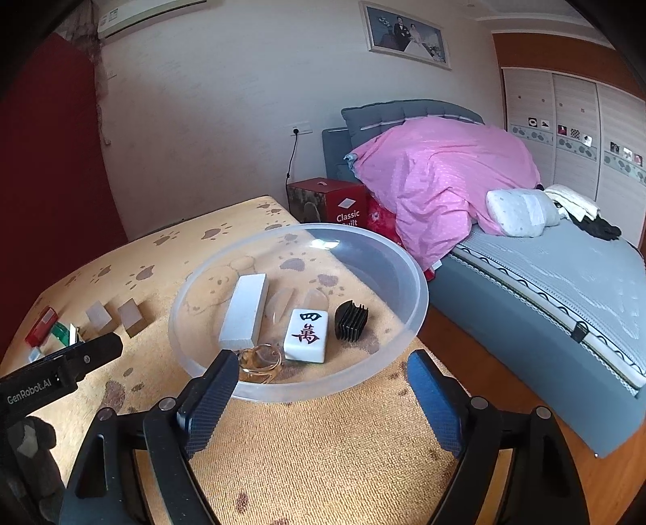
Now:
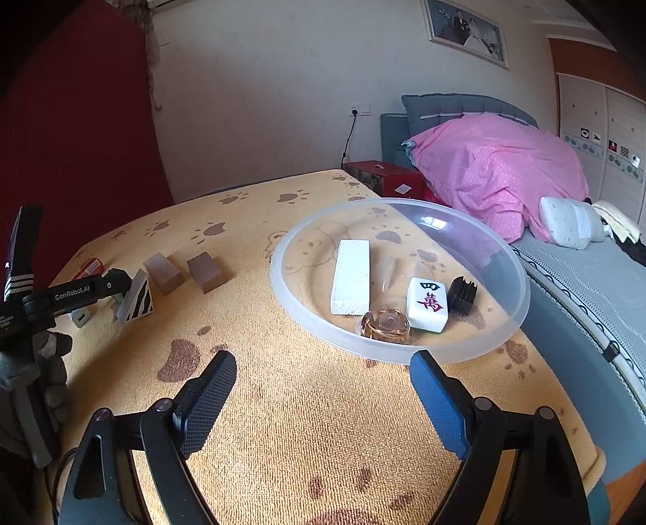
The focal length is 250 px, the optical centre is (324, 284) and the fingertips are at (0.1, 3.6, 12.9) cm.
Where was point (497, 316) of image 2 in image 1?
[394, 337]
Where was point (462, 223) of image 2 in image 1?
[367, 240]
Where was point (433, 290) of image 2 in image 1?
[313, 320]
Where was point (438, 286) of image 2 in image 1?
[319, 315]
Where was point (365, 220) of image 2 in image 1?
[274, 250]
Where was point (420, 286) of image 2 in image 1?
[299, 318]
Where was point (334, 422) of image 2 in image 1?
[216, 451]
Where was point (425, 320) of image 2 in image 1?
[300, 353]
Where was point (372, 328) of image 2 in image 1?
[243, 368]
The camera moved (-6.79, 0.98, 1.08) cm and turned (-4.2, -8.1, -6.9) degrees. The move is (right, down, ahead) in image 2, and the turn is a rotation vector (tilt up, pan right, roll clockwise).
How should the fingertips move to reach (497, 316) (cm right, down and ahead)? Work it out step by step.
Same point in image 1: (394, 337)
Lens distortion: too large to triangulate
Depth ≈ 17.4 cm
Right of the camera ≈ 14.7 cm
Down from the camera ≈ 2.7 cm
From the fingertips = (right, down, depth) - fingertips = (14.7, 2.7, 17.4) - (0.1, 3.6, 12.9) = (14.6, -0.9, 4.5) cm
If I closed now, would that point be between the fingertips? no
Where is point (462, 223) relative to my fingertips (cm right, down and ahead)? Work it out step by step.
Same point in image 1: (367, 240)
Lens distortion: too large to triangulate
Depth ≈ 24.7 cm
Right of the camera ≈ 15.8 cm
Down from the camera ≈ -7.0 cm
From the fingertips = (right, down, depth) - fingertips = (15.8, -7.0, 24.7) - (0.1, 3.6, 12.9) = (15.7, -10.6, 11.8) cm
If I closed now, would that point be between the fingertips? no
